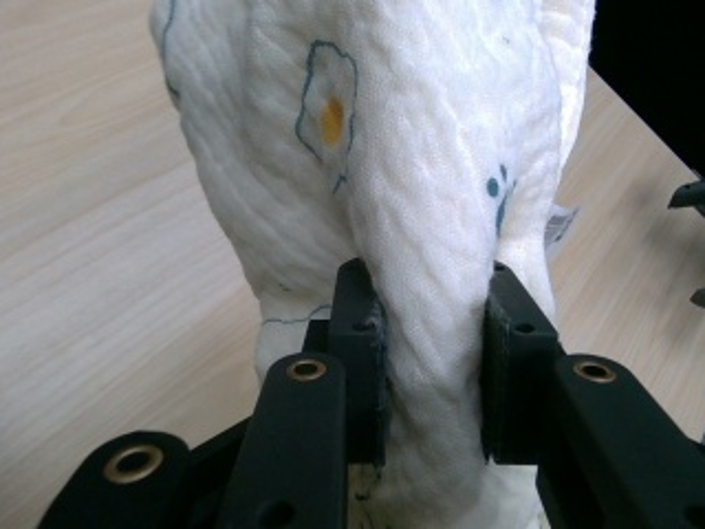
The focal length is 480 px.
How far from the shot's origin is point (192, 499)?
6.2 cm

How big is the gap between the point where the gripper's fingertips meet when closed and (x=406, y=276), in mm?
31

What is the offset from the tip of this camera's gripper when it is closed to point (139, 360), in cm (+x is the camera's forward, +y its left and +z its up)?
(12.3, 11.8, -3.9)

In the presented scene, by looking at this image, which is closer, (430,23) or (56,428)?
(430,23)

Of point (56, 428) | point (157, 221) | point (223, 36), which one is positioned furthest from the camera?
point (157, 221)

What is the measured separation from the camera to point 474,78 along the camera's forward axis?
8.1 centimetres

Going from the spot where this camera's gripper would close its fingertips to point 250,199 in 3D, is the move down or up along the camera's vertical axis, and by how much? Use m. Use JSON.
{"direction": "up", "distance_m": 0.023}

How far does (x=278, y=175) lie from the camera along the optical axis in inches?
4.14

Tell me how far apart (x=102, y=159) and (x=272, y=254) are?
199 mm

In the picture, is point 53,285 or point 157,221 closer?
point 53,285

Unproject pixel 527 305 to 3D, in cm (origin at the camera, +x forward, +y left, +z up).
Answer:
(8.1, -3.0, -0.7)

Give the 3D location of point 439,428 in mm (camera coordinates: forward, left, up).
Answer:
(86, -16, -30)

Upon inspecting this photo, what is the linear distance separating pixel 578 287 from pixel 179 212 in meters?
0.28

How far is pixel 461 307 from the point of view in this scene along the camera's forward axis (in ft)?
0.27

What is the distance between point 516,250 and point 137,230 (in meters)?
0.21

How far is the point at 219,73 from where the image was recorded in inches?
4.07

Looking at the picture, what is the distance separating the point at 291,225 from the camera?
0.11 m

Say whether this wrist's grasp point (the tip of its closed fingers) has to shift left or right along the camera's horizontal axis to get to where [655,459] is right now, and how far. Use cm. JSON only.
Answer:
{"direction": "right", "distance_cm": 1.8}

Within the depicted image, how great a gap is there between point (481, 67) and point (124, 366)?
0.709ft

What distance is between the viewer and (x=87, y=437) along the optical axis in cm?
21.8

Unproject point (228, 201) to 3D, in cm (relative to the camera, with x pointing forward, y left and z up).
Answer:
(11.6, 2.9, 1.5)

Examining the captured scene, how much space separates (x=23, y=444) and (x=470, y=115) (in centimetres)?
23.0

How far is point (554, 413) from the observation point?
70mm

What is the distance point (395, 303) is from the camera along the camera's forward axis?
8.4cm

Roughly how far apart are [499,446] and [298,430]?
1.57 inches

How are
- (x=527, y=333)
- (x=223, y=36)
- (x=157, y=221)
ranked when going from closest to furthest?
(x=527, y=333)
(x=223, y=36)
(x=157, y=221)

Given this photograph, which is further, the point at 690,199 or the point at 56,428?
the point at 690,199
